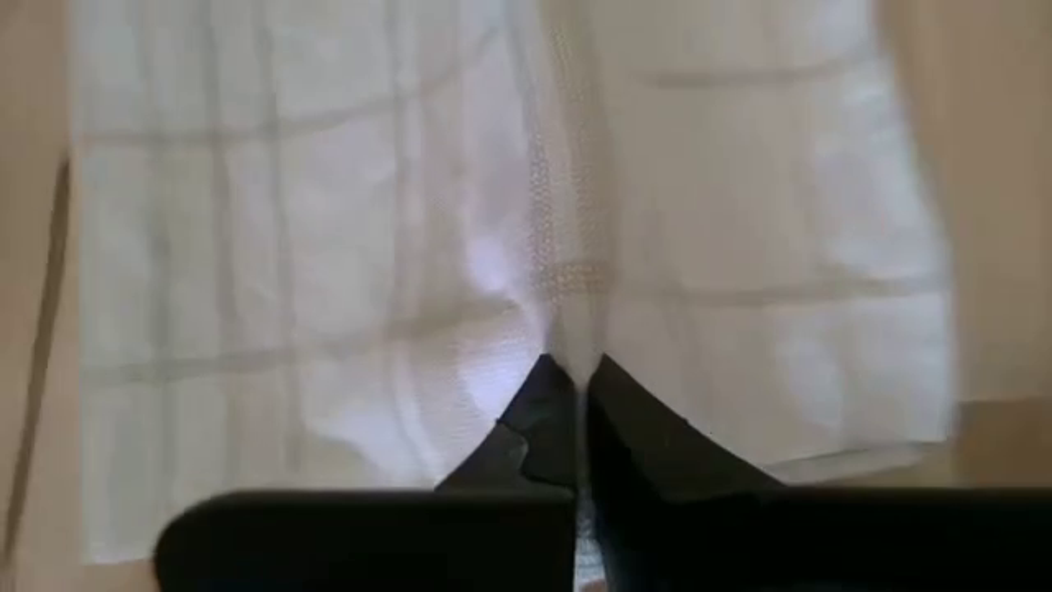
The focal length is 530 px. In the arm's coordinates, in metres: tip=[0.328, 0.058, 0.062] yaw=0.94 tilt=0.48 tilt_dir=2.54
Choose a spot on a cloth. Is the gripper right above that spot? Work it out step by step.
Cloth: at (421, 189)
Where the gripper would land: (557, 377)
Offset right in the image: about -0.045 m
Offset up in the image: about 0.061 m
Image right, in the arm's axes = (cos(yaw), sin(yaw)) = (cos(0.94), sin(0.94)) = (0.590, 0.808)
Image up, in the arm's axes = (-sin(yaw), cos(yaw)) = (-0.808, 0.590)
Move = offset right * image right + offset up * image up = -0.045 * (0.590, 0.808) + 0.061 * (-0.808, 0.590) = (-0.076, 0.000) m
Goal = tip + move = (0.328, 0.058) + (-0.076, 0.000) = (0.252, 0.058) m
Length of the move = sqrt((-0.076)^2 + 0.000^2) = 0.076 m
Lined up (within 0.02 m)? 0.076 >= 0.02, so no
